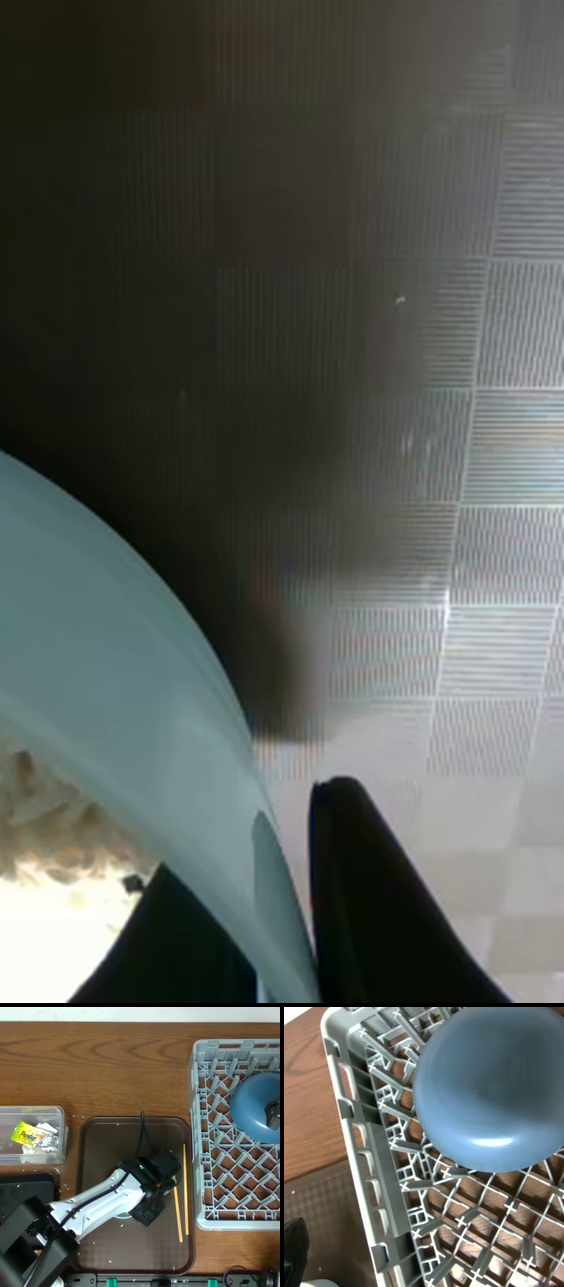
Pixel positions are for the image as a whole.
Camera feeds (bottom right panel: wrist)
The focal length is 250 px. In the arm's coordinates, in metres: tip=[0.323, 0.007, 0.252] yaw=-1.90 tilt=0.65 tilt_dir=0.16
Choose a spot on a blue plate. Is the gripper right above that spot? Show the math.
Blue plate: pixel (499, 1085)
Going straight down, the gripper lands at: (504, 1198)
Error right in the image ≈ 0.008 m
Error up in the image ≈ 0.114 m
Image right, in the arm's axes = (cos(yaw), sin(yaw)) = (cos(-1.90), sin(-1.90)) = (-0.323, -0.946)
Image up, in the arm's axes = (-sin(yaw), cos(yaw)) = (0.946, -0.323)
Move = error right × image right + error up × image up = 0.008 × (-0.323, -0.946) + 0.114 × (0.946, -0.323) = (0.105, -0.044) m
Goal = tip + move = (0.323, 0.007) + (0.105, -0.044) = (0.428, -0.037) m
Distance to move = √(0.105² + (-0.044)²) = 0.114 m
Lined up (within 0.02 m)? 0.114 ≥ 0.02, so no
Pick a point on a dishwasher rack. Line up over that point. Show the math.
Dishwasher rack: pixel (361, 1162)
Going straight down, the gripper lands at: (504, 1198)
Error right in the image ≈ -0.172 m
Error up in the image ≈ 0.044 m
Image right, in the arm's axes = (cos(yaw), sin(yaw)) = (cos(-1.90), sin(-1.90)) = (-0.323, -0.946)
Image up, in the arm's axes = (-sin(yaw), cos(yaw)) = (0.946, -0.323)
Move = error right × image right + error up × image up = -0.172 × (-0.323, -0.946) + 0.044 × (0.946, -0.323) = (0.097, 0.148) m
Goal = tip + move = (0.323, 0.007) + (0.097, 0.148) = (0.420, 0.155) m
Distance to move = √(0.097² + 0.148²) = 0.177 m
Lined up to begin with (within 0.02 m)? 0.177 ≥ 0.02, so no
